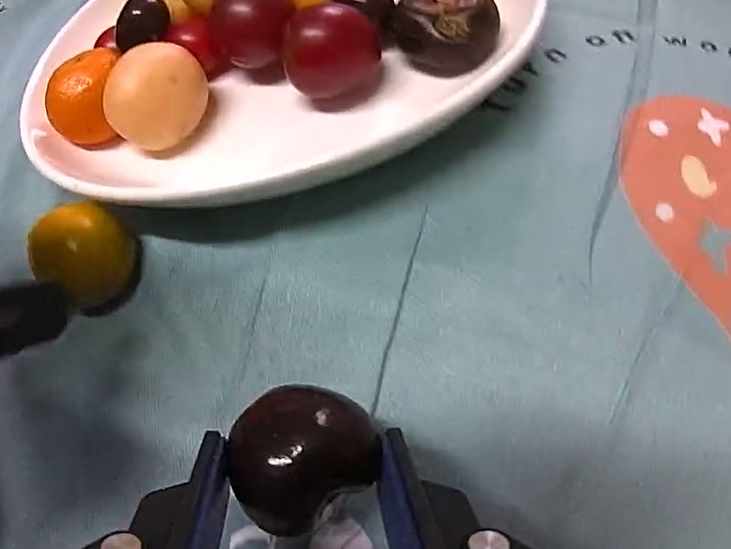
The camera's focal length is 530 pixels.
Held up as a printed transparency and seen from its printed side, which side of the dark plum would the yellow-orange fruit at 82,254 be on, left or right?
[A] right
[B] left
Answer:
B
If someone behind the camera can't find the dark plum, should I say check to the right or left of the yellow-orange fruit at 82,254?
[A] left
[B] right
Answer:
B
Would the dark plum lead if the dark plum and the yellow-orange fruit at 82,254 got reeled in toward the camera together?
[A] yes
[B] no
Answer:
A
